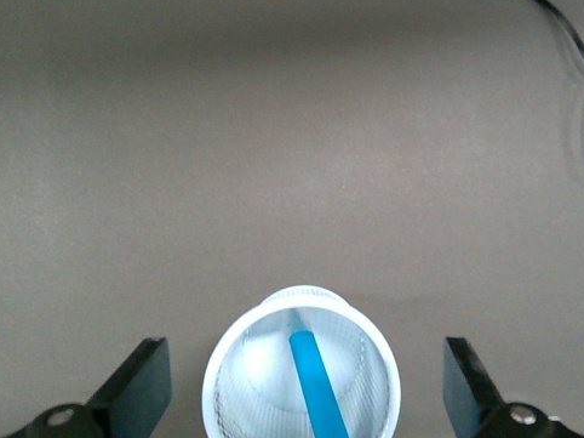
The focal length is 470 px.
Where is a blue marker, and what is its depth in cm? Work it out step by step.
Pixel: (325, 403)
Edge pixels: (308, 411), (337, 402)
Size in the image = sqrt((337 - 308)**2 + (411 - 402)**2) = 30 px
Real size ~ 1.4 cm
Depth = focal length * real size / size in the image = 470 * 1.4 / 30 = 21.9 cm
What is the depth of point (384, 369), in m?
0.215
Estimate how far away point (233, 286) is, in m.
0.307
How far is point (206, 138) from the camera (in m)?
0.321
